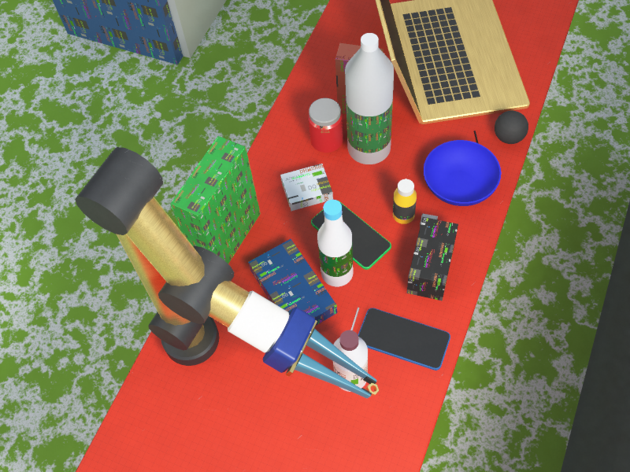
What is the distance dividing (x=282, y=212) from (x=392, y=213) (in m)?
0.216

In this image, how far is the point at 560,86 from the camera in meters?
2.796

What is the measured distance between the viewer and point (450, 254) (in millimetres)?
1429

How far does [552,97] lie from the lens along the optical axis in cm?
277.2

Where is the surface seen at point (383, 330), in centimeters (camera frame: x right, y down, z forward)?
(12.2, 16.9, 143.4)

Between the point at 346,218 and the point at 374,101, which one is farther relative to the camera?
the point at 346,218

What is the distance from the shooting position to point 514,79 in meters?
1.699

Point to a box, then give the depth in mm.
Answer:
(306,186), 1572 mm

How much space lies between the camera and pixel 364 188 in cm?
159.7

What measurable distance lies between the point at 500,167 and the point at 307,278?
0.435 meters

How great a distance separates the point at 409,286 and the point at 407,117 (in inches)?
16.12

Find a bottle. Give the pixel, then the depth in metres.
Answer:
(404, 202), 1.488 metres

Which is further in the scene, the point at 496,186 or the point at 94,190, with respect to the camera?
the point at 496,186

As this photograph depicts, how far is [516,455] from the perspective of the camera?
7.134 feet

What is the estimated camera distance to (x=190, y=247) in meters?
1.098

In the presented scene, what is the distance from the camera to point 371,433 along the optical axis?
1.351 metres

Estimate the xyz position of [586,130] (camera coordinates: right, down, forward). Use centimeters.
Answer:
(91.1, -35.6, 269.7)

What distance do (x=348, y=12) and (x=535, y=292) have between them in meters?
1.064

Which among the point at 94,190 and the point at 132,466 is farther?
the point at 132,466
